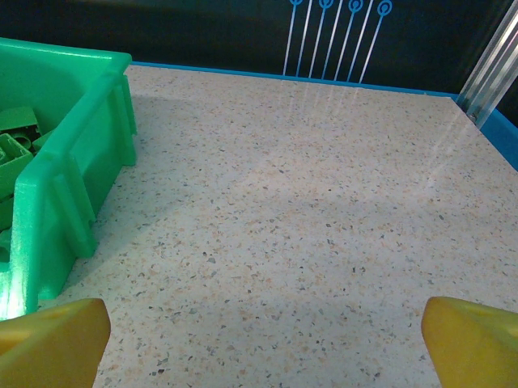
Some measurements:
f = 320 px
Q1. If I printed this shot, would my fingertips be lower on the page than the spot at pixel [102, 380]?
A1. no

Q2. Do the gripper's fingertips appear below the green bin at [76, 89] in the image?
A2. yes

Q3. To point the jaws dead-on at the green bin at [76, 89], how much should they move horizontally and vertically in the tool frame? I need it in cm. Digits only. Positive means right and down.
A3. -14.1, -4.0

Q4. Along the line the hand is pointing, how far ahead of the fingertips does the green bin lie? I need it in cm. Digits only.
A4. 18.1

